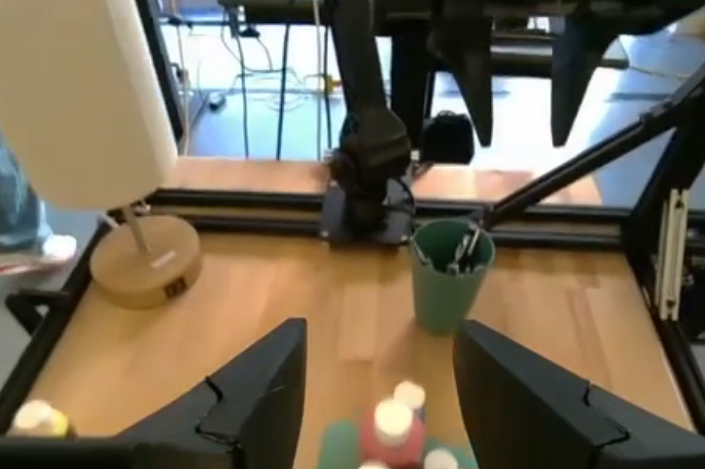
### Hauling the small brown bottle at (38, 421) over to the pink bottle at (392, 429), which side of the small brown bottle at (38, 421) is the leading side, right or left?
Right.

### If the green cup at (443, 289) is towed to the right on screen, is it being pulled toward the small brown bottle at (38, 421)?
No.

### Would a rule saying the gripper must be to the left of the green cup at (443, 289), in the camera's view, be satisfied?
Yes.

